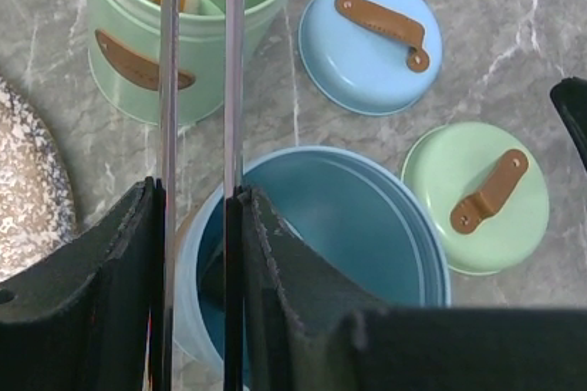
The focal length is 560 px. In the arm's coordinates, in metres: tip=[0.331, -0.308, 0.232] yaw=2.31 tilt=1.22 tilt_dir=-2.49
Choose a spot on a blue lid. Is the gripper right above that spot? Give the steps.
Blue lid: pixel (357, 23)
Spot straight below the gripper: (137, 265)
Gap right in the picture ≈ 0.145 m
Gap up in the picture ≈ 0.172 m
Picture right, in the arm's axes = (cos(yaw), sin(yaw)) = (cos(2.31), sin(2.31)) = (-0.674, 0.739)
Picture up, in the arm's axes = (-sin(yaw), cos(yaw)) = (-0.739, -0.674)
Move = gap right × picture right + gap up × picture up = 0.145 × (-0.674, 0.739) + 0.172 × (-0.739, -0.674) = (-0.225, -0.009) m
New position = tip + move = (0.331, -0.308) + (-0.225, -0.009) = (0.106, -0.317) m
Distance to move = √((-0.225)² + (-0.009)²) = 0.225 m
Lined up (within 0.02 m)? 0.225 ≥ 0.02, so no
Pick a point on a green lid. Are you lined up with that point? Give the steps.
Green lid: pixel (468, 168)
Spot straight below the gripper: (137, 265)
Gap right in the picture ≈ 0.225 m
Gap up in the picture ≈ 0.071 m
Picture right, in the arm's axes = (cos(yaw), sin(yaw)) = (cos(2.31), sin(2.31)) = (-0.674, 0.739)
Picture up, in the arm's axes = (-sin(yaw), cos(yaw)) = (-0.739, -0.674)
Move = gap right × picture right + gap up × picture up = 0.225 × (-0.674, 0.739) + 0.071 × (-0.739, -0.674) = (-0.204, 0.118) m
New position = tip + move = (0.331, -0.308) + (-0.204, 0.118) = (0.127, -0.190) m
Distance to move = √((-0.204)² + 0.118²) = 0.236 m
Lined up (within 0.02 m)? 0.236 ≥ 0.02, so no
